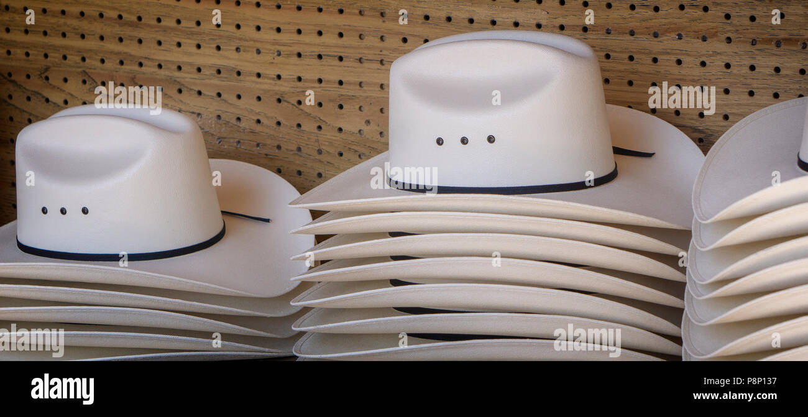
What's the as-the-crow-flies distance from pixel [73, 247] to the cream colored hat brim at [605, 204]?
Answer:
18.9 inches
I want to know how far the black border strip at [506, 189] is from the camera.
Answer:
37.2 inches
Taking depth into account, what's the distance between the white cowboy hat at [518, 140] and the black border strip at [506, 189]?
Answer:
1.7 inches
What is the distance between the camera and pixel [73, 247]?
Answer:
40.3 inches
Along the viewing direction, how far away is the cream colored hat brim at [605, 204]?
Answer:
36.4 inches
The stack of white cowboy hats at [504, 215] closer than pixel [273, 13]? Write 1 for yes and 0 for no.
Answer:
1
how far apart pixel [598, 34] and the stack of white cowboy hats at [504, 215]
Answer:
12.4 inches
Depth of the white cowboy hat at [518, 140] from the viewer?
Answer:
37.2 inches
